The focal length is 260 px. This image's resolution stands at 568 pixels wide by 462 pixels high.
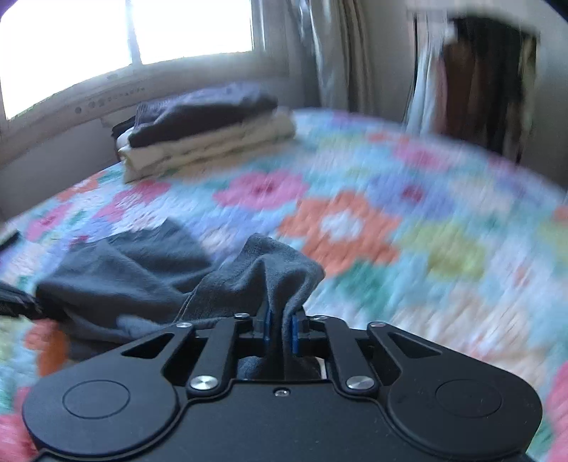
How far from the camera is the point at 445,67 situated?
71.8cm

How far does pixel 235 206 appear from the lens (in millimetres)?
409

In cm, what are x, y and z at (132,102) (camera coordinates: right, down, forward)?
(-68.5, -65.8, 93.9)

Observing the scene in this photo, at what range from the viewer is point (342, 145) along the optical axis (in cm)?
62.7

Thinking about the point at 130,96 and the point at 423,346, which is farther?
the point at 130,96

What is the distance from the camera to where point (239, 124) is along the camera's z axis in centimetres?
62.4

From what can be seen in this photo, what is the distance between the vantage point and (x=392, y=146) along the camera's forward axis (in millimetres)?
609

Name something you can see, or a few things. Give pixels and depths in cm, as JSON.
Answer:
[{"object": "floral quilt", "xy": [354, 227], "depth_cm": 33.5}]

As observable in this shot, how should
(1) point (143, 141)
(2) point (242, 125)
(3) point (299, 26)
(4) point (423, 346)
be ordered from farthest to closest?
1. (3) point (299, 26)
2. (2) point (242, 125)
3. (1) point (143, 141)
4. (4) point (423, 346)

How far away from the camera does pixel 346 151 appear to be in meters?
0.586

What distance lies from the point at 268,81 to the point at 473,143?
1.119 m

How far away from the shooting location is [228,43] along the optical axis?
3.649 ft

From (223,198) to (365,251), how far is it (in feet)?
0.847

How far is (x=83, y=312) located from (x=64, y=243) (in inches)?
13.48

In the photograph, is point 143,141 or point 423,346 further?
point 143,141

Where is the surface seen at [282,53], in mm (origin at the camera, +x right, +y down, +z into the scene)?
(1, -1133, 1263)

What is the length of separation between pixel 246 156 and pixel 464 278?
0.524m

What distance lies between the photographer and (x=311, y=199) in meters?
0.404
